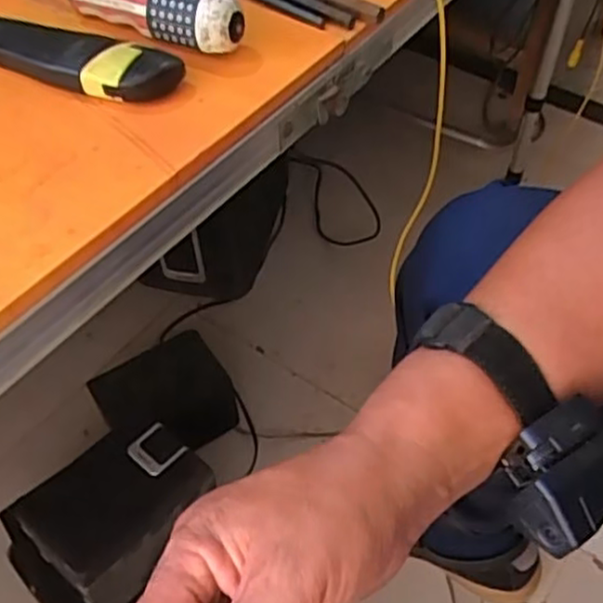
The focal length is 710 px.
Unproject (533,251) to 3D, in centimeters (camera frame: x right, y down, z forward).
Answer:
(10.2, -2.1, 31.2)

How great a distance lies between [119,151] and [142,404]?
1.635 ft

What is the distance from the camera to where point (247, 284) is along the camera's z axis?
991 millimetres

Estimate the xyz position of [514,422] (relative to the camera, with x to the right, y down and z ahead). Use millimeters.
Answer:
(88, 51, 287)

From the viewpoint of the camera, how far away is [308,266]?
3.354 ft

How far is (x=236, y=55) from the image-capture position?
1.381 ft

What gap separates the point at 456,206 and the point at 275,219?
2.046 feet

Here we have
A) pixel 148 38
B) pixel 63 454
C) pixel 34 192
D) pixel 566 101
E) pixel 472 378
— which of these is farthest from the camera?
pixel 566 101

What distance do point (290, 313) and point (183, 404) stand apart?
0.22 m

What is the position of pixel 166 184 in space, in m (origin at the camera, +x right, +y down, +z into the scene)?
(-0.067, -0.057, 0.364)

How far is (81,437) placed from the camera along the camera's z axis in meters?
0.87

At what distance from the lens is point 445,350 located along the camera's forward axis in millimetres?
294

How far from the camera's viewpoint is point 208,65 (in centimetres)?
42.0

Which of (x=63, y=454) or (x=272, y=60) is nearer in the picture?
(x=272, y=60)

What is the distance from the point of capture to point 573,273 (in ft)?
0.98

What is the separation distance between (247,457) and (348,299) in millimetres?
274

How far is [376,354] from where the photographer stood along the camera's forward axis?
959mm

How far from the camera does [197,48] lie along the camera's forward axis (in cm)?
41.7

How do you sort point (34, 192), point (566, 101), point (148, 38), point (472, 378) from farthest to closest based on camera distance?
1. point (566, 101)
2. point (148, 38)
3. point (34, 192)
4. point (472, 378)

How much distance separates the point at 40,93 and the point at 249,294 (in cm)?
58.8

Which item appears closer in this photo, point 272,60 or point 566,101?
point 272,60

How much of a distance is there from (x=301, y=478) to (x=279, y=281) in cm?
74.9
